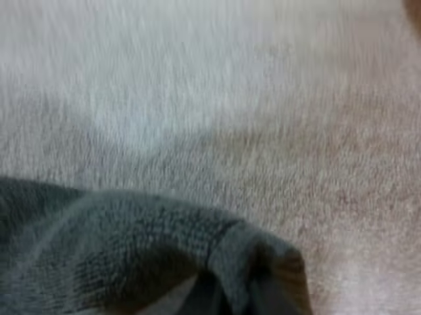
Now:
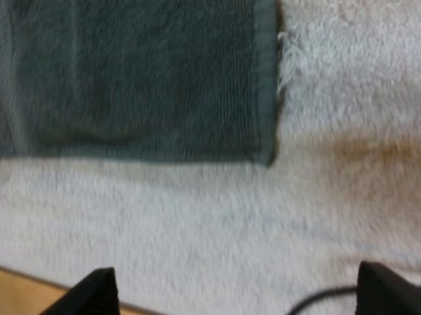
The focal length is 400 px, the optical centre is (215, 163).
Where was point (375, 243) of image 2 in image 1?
out of view
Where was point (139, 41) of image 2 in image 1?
out of view
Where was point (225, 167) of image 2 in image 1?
out of view
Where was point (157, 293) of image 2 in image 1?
out of view
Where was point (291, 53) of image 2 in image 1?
out of view
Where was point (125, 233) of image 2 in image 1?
out of view
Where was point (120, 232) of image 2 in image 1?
out of view
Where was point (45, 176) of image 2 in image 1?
out of view
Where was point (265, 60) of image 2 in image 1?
out of view
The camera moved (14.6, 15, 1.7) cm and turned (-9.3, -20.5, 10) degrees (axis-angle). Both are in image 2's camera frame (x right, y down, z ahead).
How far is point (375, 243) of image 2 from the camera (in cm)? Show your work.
Match in image 1: out of view, so can't triangulate
Depth by eye: about 21.4 cm
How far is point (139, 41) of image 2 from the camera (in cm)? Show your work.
Match in image 1: out of view, so can't triangulate
Depth by eye: about 26.5 cm
